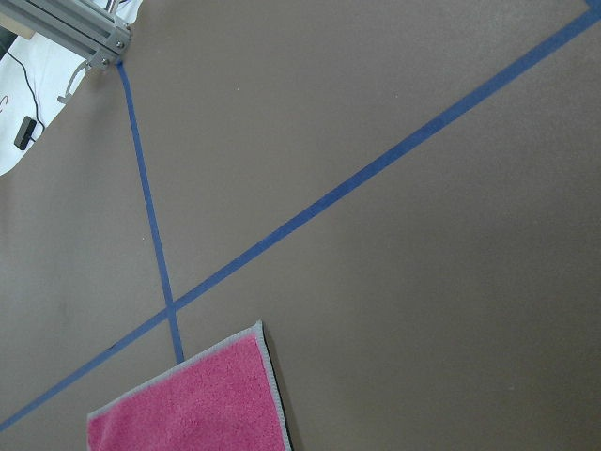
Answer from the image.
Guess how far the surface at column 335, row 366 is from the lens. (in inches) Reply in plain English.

Looks like 11.7 inches.

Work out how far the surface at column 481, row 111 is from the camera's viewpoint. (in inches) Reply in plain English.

I'd estimate 11.0 inches.

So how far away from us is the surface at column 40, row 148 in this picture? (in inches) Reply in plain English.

It's 26.3 inches away.

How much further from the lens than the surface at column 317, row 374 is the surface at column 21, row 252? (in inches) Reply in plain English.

12.6 inches, approximately.

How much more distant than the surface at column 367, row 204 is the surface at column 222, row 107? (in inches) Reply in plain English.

It's 4.8 inches deeper.

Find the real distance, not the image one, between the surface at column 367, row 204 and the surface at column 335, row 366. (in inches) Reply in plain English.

Approximately 4.5 inches.

